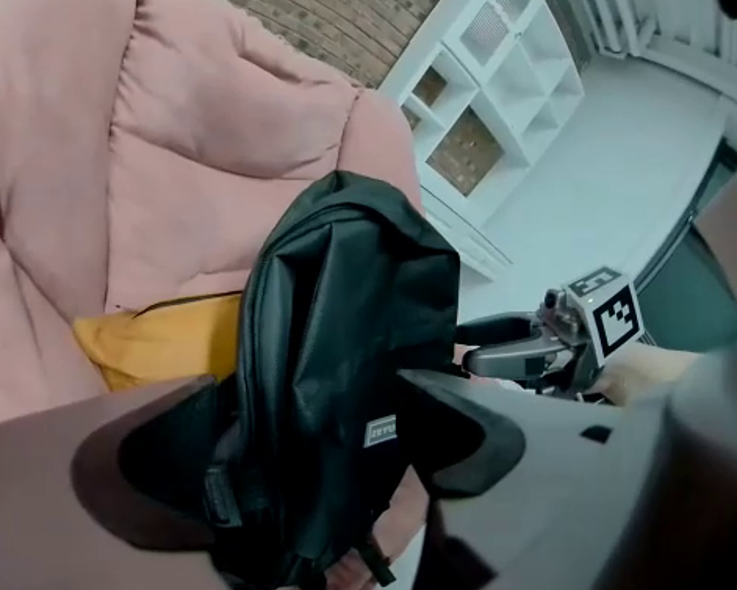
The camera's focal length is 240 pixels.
How do the point at 438,182 and the point at 287,188 compare, which is closer to the camera?
(1) the point at 287,188
(2) the point at 438,182
Answer:
(1)
Guess how far the point at 258,168 is from the lens.
(1) 0.48 metres
(2) 0.26 metres
(3) 0.89 metres
Answer:
(2)
Range to the point at 432,96?
(1) 3.15 metres
(2) 0.97 metres
(3) 1.75 metres
(4) 5.67 metres
Answer:
(2)
Is the point at 226,111 or is the point at 365,58 the farther one from the camera?
(1) the point at 365,58
(2) the point at 226,111
Answer:
(1)
How far away does the point at 391,119 sit from the point where this was shot?
(1) 0.40 metres
(2) 0.10 metres
(3) 0.20 metres
(4) 0.05 metres
Answer:
(1)
